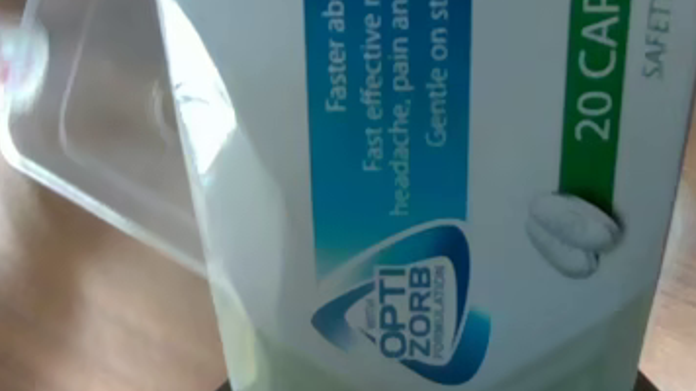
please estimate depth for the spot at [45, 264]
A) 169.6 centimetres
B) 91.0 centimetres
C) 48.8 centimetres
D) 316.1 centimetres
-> C
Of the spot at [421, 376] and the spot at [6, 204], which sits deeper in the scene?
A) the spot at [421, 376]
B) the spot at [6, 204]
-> B
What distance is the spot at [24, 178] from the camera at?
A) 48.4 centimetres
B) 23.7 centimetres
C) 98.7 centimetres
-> A
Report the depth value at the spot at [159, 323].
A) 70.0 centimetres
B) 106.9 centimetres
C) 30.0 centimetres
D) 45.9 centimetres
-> D
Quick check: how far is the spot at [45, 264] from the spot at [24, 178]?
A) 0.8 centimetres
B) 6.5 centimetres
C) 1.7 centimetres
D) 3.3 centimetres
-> B
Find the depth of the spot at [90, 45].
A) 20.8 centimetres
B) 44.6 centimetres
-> B
